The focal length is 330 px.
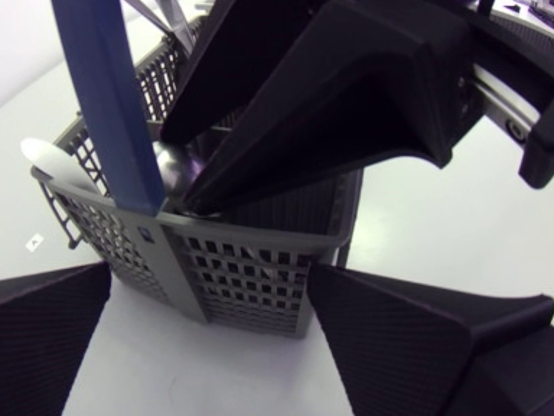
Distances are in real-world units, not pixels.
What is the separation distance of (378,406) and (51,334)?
0.257 ft

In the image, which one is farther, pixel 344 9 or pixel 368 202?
pixel 368 202

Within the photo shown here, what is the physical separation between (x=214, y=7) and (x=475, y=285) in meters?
0.250

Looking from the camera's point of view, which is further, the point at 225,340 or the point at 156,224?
the point at 225,340

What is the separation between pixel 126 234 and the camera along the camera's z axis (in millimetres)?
137

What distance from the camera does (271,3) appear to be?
0.108 m

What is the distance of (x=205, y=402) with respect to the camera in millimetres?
169

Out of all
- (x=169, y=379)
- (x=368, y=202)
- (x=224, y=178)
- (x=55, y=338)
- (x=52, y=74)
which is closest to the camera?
(x=55, y=338)

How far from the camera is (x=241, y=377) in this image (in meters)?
0.180

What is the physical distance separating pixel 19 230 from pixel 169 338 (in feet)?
0.649

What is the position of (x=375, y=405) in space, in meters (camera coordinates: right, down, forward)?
(0.026, 0.047, 0.067)

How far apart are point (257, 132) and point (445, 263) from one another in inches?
8.32

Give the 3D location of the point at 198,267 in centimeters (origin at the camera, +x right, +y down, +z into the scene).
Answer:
(-3.5, 2.8, 14.4)

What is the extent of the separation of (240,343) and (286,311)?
2.38 inches

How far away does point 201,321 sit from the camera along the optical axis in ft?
0.646

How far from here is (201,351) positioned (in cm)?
19.0

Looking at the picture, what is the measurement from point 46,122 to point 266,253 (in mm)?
426

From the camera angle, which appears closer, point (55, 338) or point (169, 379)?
point (55, 338)

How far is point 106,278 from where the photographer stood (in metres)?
0.095

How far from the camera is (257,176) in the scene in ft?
0.321

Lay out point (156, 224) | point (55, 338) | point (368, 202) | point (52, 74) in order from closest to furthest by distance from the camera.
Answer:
1. point (55, 338)
2. point (156, 224)
3. point (368, 202)
4. point (52, 74)

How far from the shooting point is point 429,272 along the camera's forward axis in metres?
0.226

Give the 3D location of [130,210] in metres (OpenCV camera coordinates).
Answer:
(-0.055, 0.001, 0.115)
